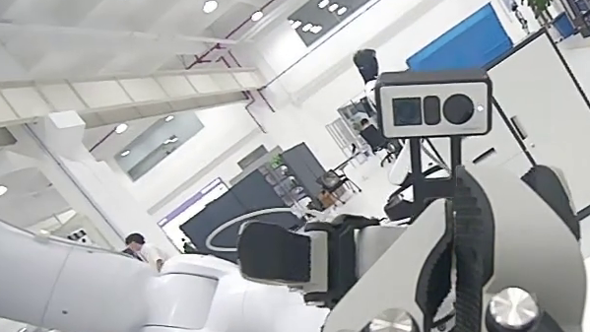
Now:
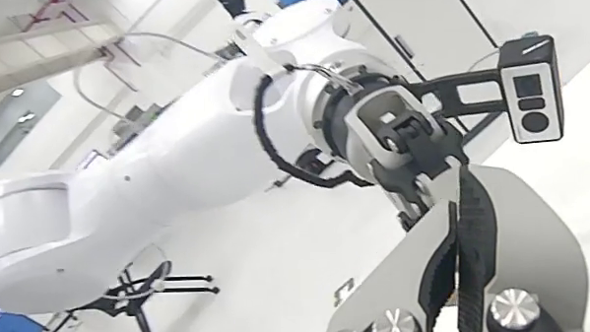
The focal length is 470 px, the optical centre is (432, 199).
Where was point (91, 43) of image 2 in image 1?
[238, 87]
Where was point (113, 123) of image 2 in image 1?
[240, 157]
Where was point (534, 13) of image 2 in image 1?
out of view
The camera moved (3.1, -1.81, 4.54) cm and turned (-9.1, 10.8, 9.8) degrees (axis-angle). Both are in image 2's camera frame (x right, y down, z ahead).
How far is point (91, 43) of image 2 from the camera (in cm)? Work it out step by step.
In image 1: (238, 87)
Lens distortion: too large to triangulate
Estimated depth ≈ 586.9 cm
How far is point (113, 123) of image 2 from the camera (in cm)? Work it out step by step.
In image 1: (240, 157)
Lens distortion: too large to triangulate
Estimated depth ≈ 578.9 cm
